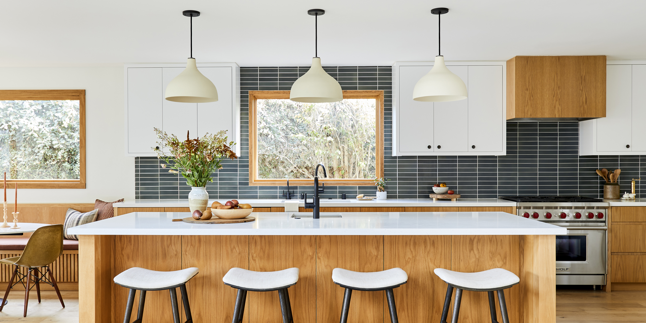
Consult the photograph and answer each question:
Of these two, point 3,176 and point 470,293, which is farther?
point 3,176

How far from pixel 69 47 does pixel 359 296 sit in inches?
134

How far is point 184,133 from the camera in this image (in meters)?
4.41

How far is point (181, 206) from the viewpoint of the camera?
4105mm

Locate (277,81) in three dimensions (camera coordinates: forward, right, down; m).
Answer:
(4.70, -0.50, -0.88)

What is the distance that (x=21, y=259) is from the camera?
11.3 feet

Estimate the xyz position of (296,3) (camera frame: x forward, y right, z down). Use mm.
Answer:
(2889, -177, -1071)

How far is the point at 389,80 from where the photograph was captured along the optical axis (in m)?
4.70

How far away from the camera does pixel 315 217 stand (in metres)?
2.85

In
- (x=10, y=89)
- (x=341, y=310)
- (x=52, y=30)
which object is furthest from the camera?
(x=10, y=89)

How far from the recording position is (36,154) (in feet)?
15.7

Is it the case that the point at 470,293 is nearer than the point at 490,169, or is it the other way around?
the point at 470,293

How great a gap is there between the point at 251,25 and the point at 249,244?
170cm

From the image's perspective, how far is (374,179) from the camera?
4.78m

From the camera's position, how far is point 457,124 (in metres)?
4.40

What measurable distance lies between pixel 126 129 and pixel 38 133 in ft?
3.94

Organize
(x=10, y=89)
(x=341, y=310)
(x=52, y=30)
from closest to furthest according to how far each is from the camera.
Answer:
(x=341, y=310) < (x=52, y=30) < (x=10, y=89)

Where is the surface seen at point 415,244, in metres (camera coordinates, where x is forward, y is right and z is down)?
(2.79, 0.60, 0.54)

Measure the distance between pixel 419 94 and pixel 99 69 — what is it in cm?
374

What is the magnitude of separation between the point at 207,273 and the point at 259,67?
2589mm

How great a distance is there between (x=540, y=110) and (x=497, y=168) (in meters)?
0.81

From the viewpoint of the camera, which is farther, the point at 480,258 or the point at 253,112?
the point at 253,112

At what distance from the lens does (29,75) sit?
4691mm
